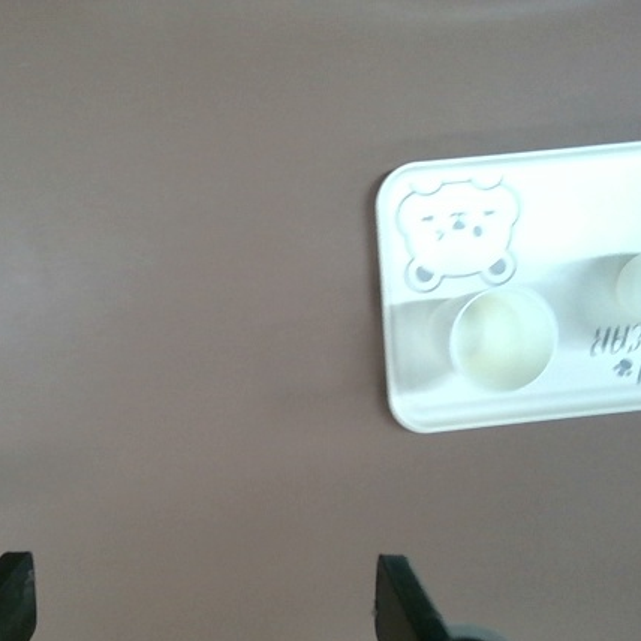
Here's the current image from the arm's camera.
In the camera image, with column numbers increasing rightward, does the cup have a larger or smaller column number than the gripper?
larger
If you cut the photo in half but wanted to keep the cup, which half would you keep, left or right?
right
